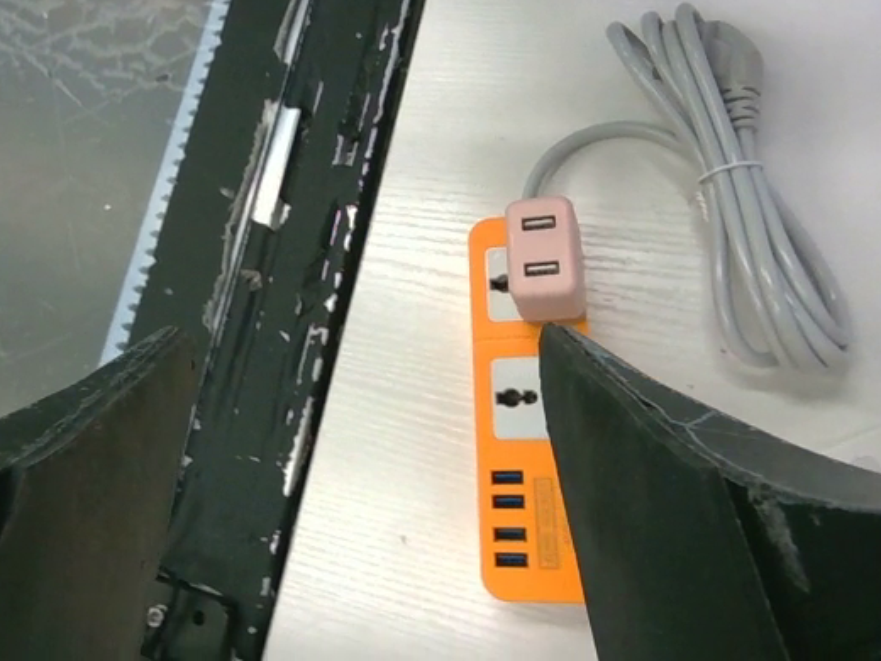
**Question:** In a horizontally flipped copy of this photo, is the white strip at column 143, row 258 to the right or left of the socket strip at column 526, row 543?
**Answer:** right

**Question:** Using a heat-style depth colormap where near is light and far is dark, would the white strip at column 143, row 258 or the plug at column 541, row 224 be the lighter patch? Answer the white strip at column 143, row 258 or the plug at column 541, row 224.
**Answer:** the plug

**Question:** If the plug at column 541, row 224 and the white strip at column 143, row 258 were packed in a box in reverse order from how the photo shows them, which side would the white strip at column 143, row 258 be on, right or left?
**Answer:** right

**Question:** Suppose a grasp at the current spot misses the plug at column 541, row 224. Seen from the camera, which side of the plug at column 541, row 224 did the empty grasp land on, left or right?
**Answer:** left

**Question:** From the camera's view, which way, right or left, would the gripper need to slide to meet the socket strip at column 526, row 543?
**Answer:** right

